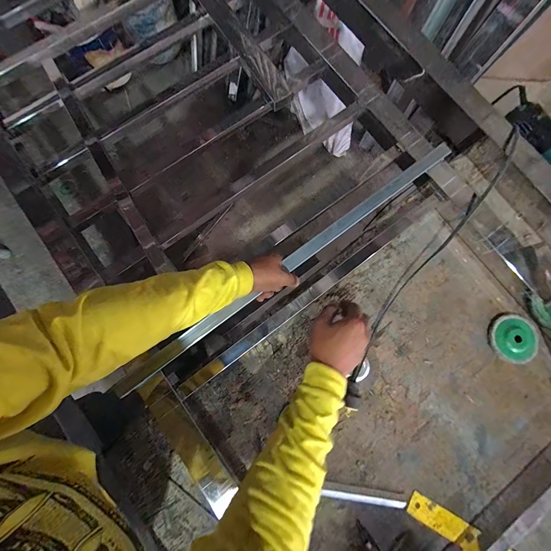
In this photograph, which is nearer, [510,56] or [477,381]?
[477,381]

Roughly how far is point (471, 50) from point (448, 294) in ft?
3.453

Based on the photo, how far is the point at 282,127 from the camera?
4.605ft

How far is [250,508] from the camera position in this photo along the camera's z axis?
308 mm

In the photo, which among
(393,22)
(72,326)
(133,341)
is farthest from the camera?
(393,22)

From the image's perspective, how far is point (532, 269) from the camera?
21.10 inches

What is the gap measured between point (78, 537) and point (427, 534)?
562mm

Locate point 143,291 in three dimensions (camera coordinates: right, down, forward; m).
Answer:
(-0.158, 0.019, 0.327)

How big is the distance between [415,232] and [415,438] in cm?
40.8

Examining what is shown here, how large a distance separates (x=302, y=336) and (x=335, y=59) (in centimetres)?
126.0

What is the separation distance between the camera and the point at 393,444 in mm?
517

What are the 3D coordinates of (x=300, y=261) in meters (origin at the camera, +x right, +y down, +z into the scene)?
(0.044, -0.024, 0.486)

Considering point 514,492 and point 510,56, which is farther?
point 510,56

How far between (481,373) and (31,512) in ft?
2.247

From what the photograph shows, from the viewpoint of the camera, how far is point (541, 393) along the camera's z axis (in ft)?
1.743

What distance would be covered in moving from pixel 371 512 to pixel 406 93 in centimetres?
148.4

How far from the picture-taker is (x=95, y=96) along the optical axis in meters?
0.645

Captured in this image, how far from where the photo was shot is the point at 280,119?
1.372 m

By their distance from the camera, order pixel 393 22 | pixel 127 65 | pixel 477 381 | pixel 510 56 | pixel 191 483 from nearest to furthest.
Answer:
pixel 191 483
pixel 477 381
pixel 127 65
pixel 510 56
pixel 393 22

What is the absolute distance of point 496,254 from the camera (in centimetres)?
55.5

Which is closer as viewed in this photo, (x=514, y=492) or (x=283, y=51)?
(x=514, y=492)

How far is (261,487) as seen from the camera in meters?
0.318

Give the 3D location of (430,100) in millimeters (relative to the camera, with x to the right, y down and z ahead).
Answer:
(673, -757, 1183)
